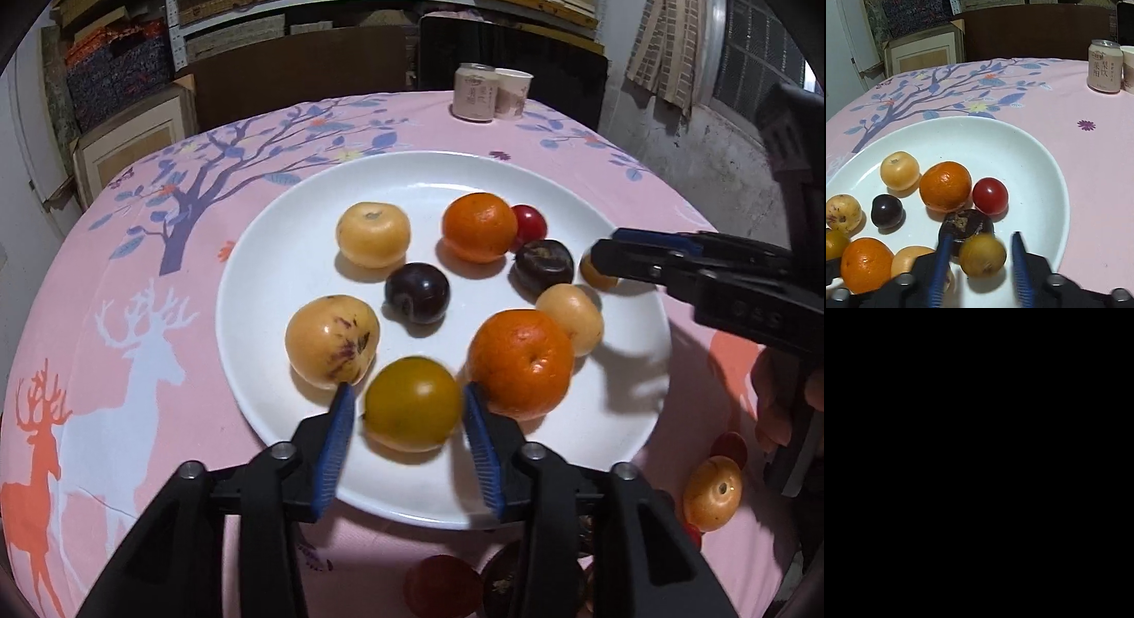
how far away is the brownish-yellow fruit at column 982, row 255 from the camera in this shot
The camera is separated from the brownish-yellow fruit at column 982, row 255 by 4.8 inches.
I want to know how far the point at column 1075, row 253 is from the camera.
The distance from the camera to the point at column 1075, row 253 comes out to 5.8 inches.
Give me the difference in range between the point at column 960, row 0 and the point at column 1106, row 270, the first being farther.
Behind the point at column 1106, row 270, at a greater camera distance, sits the point at column 960, row 0, by 39.8 inches.
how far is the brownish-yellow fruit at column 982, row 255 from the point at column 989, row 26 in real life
The real-world distance between the point at column 989, row 26 and the brownish-yellow fruit at column 982, row 255 is approximately 51.4 inches.
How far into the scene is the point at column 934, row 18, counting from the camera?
The scene depth at the point at column 934, row 18 is 51.1 inches.
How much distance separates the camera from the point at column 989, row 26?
The point at column 989, row 26 appears at a camera distance of 44.9 inches.
